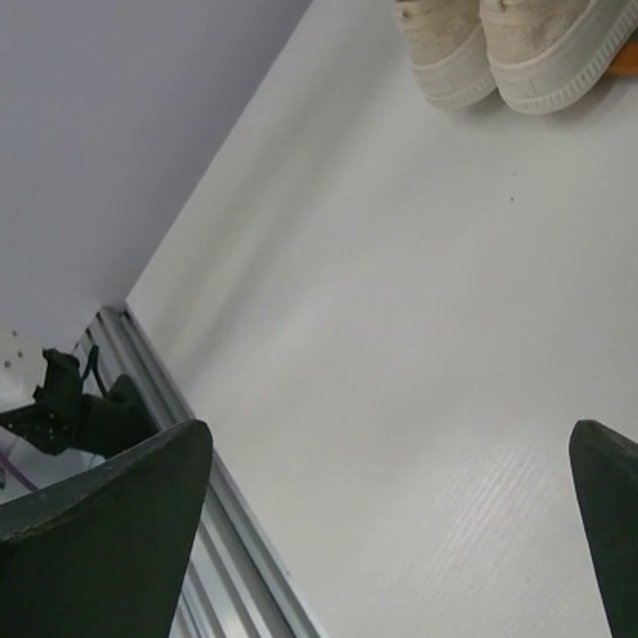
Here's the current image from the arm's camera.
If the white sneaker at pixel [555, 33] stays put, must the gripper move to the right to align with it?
Yes
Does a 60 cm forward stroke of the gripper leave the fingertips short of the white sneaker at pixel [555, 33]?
No
